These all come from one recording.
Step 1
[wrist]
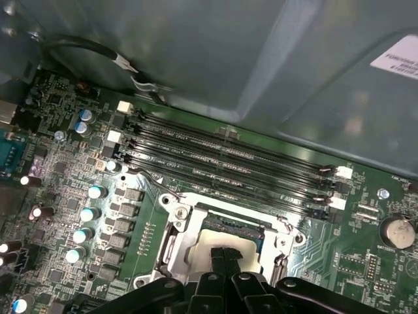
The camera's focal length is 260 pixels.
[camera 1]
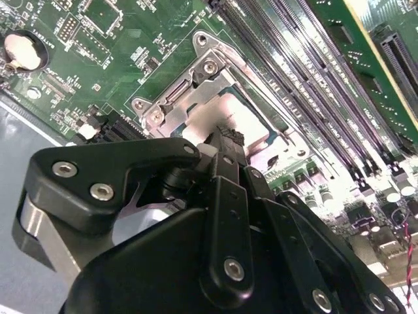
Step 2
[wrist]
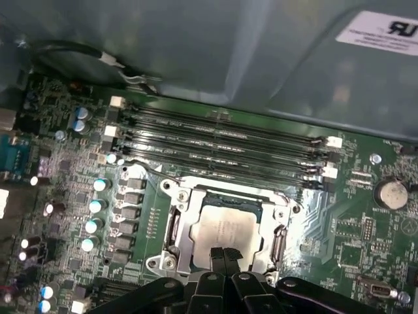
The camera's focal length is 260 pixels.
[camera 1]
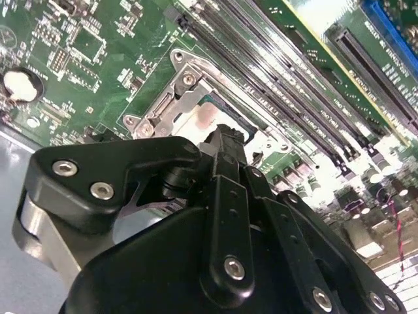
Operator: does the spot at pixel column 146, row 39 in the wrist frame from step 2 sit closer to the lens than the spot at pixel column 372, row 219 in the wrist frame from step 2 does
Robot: yes
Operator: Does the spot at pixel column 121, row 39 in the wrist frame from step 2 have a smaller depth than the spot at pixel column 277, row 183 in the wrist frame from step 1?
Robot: yes
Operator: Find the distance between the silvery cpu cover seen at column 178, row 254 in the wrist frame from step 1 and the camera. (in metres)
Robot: 0.165 m
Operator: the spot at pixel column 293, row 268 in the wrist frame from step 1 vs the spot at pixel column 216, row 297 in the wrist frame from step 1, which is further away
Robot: the spot at pixel column 293, row 268 in the wrist frame from step 1
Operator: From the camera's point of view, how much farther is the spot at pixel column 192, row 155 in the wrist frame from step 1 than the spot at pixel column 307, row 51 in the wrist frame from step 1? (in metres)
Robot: 0.092 m
